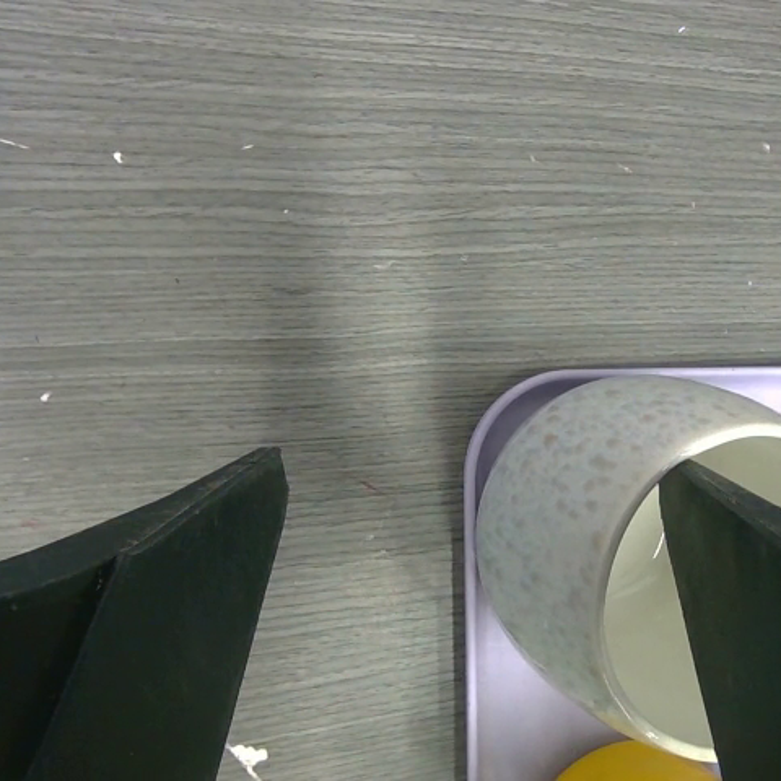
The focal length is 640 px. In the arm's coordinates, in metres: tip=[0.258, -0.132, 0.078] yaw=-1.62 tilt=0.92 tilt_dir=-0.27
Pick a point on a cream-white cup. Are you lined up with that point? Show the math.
Cream-white cup: pixel (571, 552)
Going straight down, the gripper lands at: (419, 445)
Offset right in the image ≈ 0.019 m
Offset up in the image ≈ -0.017 m
Image right, in the arm's axes = (cos(yaw), sin(yaw)) = (cos(-1.62), sin(-1.62)) = (-0.049, -0.999)
Image up, in the arm's axes = (-sin(yaw), cos(yaw)) = (0.999, -0.049)
Move = offset right × image right + offset up × image up = 0.019 × (-0.049, -0.999) + (-0.017) × (0.999, -0.049) = (-0.018, -0.018) m
Goal = tip + move = (0.258, -0.132) + (-0.018, -0.018) = (0.240, -0.150) m
Distance to move = √((-0.018)² + (-0.018)²) = 0.025 m
Lined up (within 0.02 m)? 0.025 ≥ 0.02, so no
